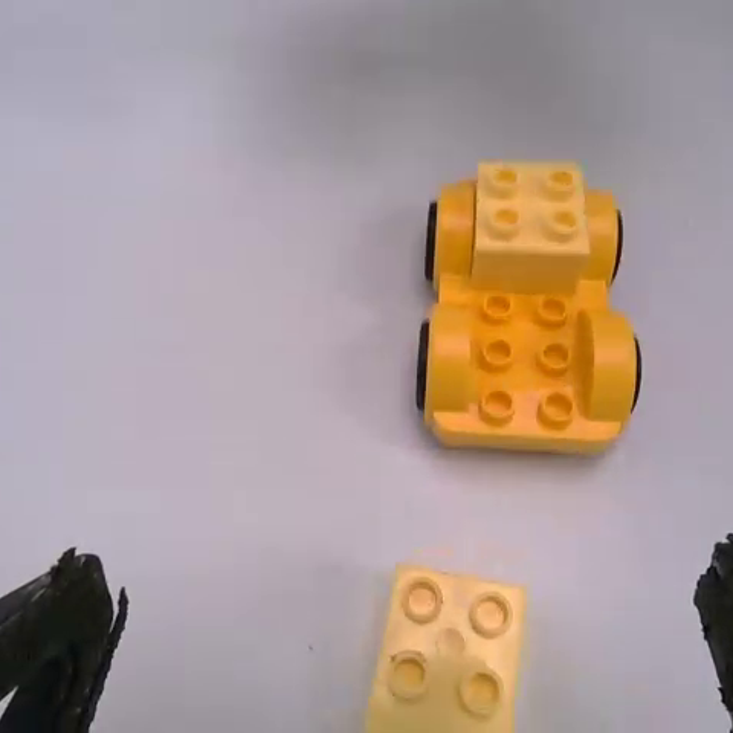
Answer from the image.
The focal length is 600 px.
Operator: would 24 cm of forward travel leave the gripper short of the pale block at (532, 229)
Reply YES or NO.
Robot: NO
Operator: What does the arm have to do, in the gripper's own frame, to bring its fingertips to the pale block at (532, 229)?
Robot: Shift 3.9 cm right, 3.5 cm up and 9.9 cm forward.
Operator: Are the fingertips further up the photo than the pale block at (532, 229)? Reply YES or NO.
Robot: NO.
